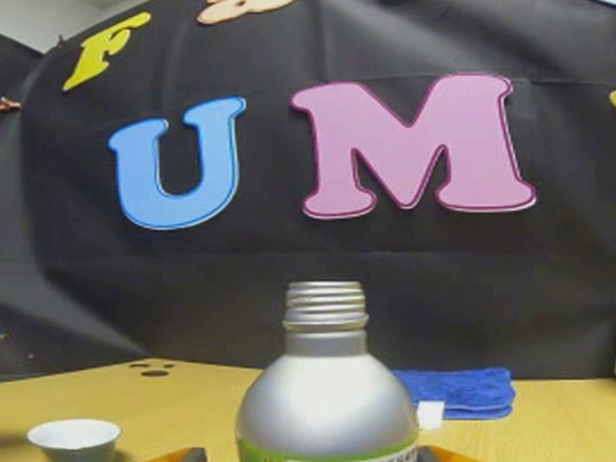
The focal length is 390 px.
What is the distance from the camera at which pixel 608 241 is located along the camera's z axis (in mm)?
487

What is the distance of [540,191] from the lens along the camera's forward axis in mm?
521

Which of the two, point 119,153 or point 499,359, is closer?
point 499,359

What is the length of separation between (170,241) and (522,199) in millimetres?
616

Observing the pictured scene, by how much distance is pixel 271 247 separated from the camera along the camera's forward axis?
64.2cm

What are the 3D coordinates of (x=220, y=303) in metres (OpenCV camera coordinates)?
(-0.157, 0.142, 0.671)

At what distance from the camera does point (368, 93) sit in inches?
23.55

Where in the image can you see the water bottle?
[327,448]

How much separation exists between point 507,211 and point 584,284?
0.186 metres

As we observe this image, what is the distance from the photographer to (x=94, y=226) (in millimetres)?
734

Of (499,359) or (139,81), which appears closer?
(499,359)

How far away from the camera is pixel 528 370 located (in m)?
0.510

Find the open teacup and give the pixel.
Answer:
(73, 444)

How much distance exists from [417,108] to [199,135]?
386 mm

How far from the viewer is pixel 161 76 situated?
0.730 m

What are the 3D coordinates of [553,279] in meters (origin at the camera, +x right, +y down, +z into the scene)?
(0.380, 0.059, 0.509)

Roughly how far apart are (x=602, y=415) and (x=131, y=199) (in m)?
0.889

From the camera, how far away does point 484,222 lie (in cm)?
54.1
